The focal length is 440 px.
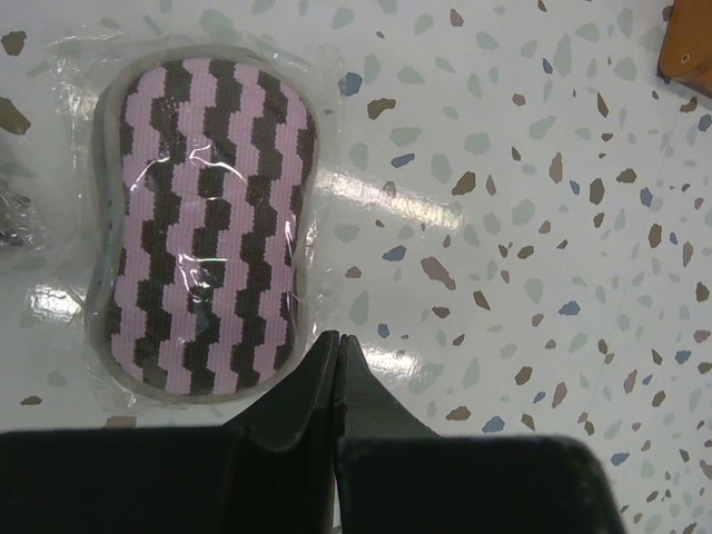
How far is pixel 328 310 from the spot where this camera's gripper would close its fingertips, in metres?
0.12

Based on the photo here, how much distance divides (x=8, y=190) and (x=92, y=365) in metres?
0.10

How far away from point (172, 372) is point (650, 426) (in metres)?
0.38

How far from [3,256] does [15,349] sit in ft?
0.15

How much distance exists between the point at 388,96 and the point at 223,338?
16.8 cm

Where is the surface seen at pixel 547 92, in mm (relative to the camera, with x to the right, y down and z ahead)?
(125, -120, 291)

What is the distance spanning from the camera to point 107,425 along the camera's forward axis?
0.23 meters

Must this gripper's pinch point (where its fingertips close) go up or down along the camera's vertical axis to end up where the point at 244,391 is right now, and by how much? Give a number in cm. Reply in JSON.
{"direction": "down", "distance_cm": 3.1}

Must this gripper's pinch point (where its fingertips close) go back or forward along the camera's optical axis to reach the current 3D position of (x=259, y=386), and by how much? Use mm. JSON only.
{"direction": "forward", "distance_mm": 54}

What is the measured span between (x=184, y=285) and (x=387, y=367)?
0.14 meters

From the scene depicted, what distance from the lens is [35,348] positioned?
0.22 m

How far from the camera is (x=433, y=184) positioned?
0.897 feet

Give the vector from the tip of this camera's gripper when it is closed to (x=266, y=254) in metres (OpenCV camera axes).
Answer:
(-0.034, -0.032, 0.043)

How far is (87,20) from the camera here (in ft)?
0.68

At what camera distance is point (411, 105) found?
0.26 metres

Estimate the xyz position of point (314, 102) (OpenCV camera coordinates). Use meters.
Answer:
(-0.028, -0.095, 0.244)

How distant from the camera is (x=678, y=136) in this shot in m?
0.33

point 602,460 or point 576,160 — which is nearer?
point 576,160

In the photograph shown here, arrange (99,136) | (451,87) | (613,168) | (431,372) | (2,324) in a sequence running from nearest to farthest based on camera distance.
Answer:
(99,136)
(2,324)
(451,87)
(431,372)
(613,168)

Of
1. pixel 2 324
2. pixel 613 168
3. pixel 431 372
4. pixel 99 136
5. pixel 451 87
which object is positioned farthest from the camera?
pixel 613 168

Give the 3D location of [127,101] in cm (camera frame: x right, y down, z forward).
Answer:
(-9.3, -6.6, 16.9)

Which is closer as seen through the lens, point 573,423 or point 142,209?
point 142,209

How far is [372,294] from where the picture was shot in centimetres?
27.0

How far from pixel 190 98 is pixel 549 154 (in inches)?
9.19

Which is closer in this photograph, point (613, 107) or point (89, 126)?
point (89, 126)

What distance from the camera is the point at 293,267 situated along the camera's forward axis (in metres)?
0.20

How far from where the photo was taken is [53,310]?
0.713ft
